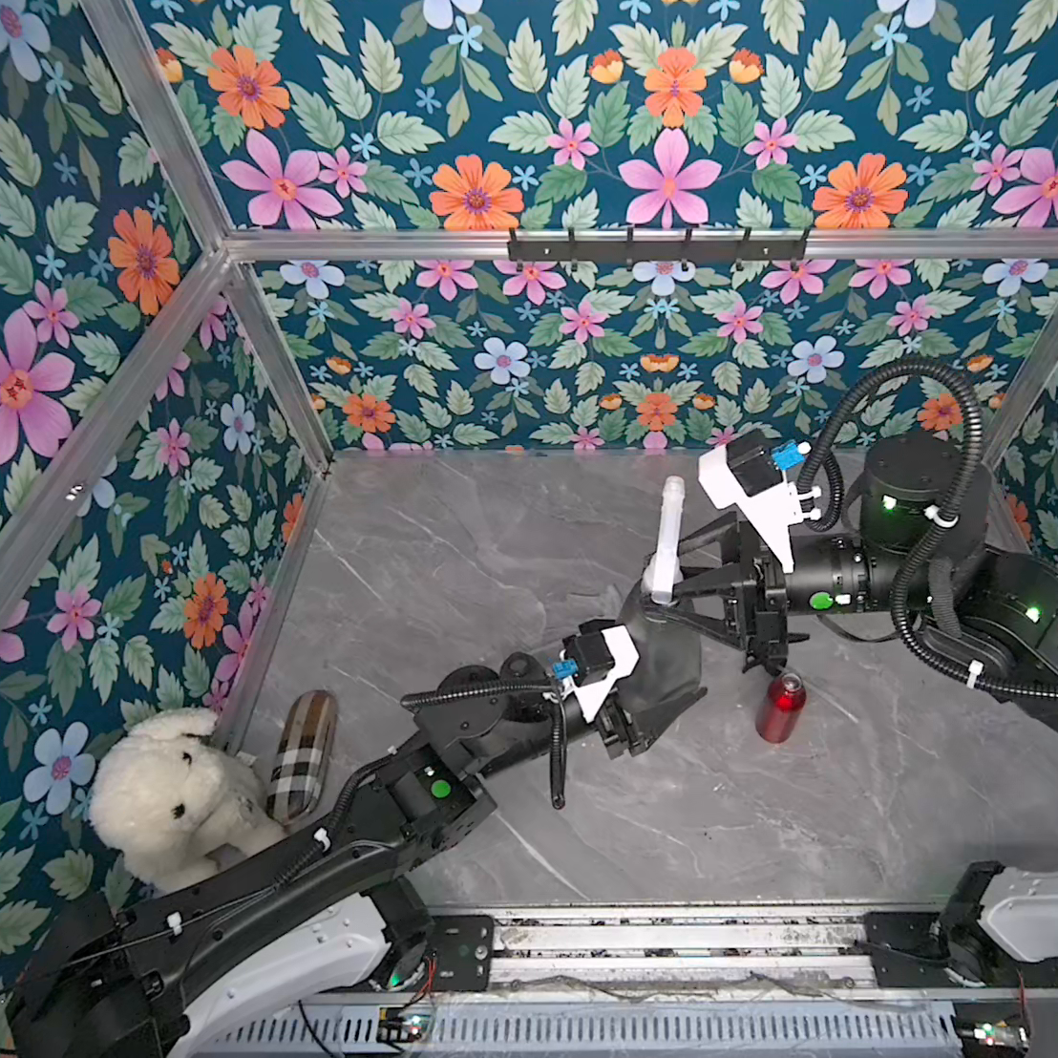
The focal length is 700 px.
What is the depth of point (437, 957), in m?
0.748
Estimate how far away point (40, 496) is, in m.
0.657
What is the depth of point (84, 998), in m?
0.446
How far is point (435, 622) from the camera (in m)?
1.024
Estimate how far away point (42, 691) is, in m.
0.695
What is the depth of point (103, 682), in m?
0.776
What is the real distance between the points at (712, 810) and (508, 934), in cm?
27.1
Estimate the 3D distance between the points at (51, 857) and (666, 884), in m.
0.639
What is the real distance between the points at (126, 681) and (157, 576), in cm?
12.7
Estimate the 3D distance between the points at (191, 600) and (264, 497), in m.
0.231
